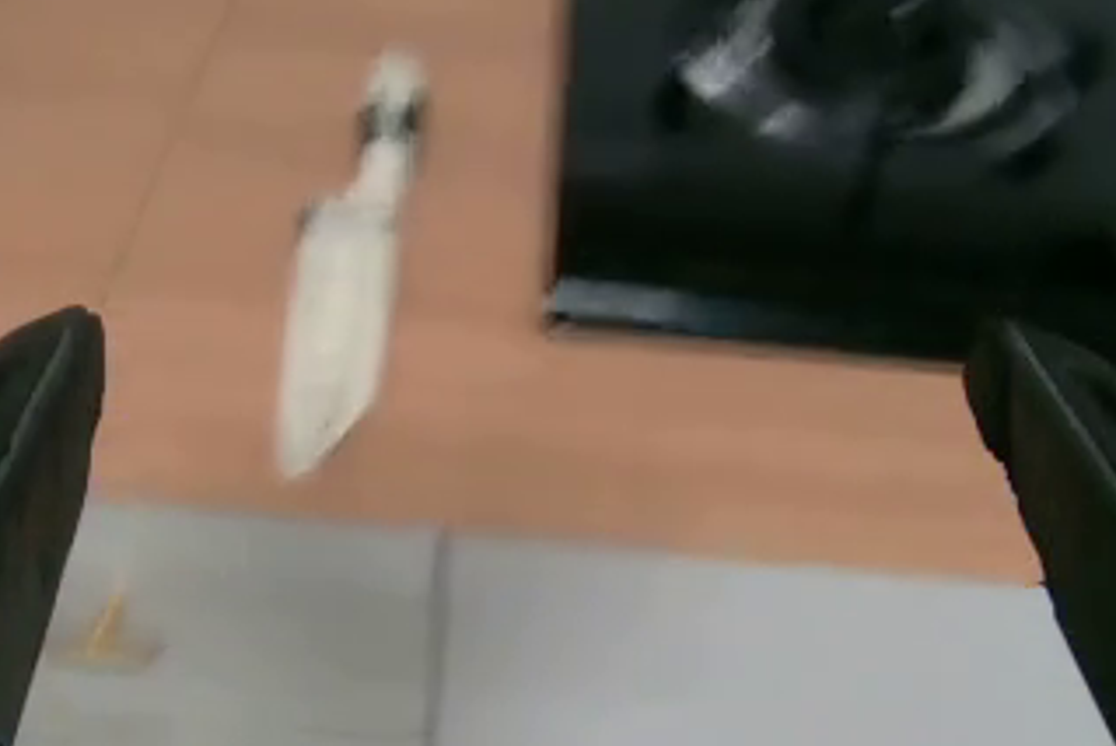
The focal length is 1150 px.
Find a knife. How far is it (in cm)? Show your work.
Position in the image: (344, 253)
Edges: (299, 258), (392, 273)
Size in pixels = √((392 − 299)² + (273 − 258)²) = 94 px
Actual size ≈ 3.8 cm
Depth = focal length × actual size / size in pixels = 1150 × 3.8 / 94 = 46.5 cm
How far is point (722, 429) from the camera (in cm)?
45.1
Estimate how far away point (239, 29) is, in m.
0.59
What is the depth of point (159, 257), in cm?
49.6
